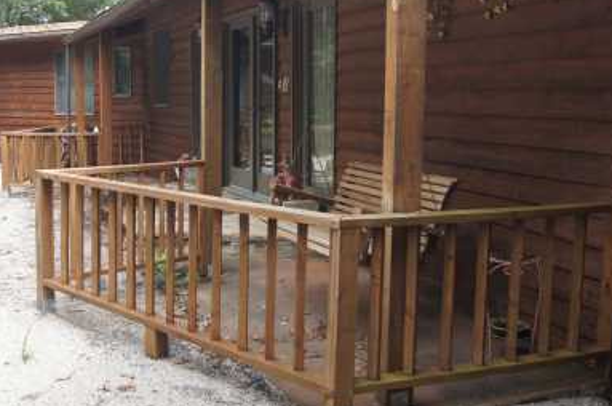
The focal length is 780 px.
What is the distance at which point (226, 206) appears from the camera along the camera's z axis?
3214 millimetres

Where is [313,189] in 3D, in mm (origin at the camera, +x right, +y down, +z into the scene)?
(64, -116, 6668)

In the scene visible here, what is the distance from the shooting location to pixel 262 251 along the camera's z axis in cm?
607

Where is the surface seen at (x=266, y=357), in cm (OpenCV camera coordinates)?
(-16, 61, 313)

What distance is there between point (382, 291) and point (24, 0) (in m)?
22.3

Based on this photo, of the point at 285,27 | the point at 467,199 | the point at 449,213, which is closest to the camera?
the point at 449,213

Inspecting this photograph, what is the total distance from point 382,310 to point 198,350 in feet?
4.04

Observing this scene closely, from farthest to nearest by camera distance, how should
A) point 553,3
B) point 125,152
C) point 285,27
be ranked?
point 125,152 → point 285,27 → point 553,3

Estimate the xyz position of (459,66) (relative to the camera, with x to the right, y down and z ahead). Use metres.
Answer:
(0.87, -0.78, 4.57)

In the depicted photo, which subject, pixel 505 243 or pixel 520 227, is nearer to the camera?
pixel 520 227

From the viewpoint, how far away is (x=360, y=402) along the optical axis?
10.5ft

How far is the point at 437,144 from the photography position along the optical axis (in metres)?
4.84

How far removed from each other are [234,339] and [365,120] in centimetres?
241

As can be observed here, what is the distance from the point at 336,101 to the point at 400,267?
3340 mm

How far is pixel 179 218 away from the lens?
13.6 ft

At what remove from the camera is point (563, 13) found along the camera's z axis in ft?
12.4

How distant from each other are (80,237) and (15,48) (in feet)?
38.5

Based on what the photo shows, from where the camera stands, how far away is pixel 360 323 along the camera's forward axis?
164 inches

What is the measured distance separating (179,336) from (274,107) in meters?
4.13

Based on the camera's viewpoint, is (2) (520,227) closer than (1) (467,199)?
Yes

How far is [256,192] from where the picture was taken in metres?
7.91

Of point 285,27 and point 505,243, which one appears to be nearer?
point 505,243

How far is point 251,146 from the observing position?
7.99 meters
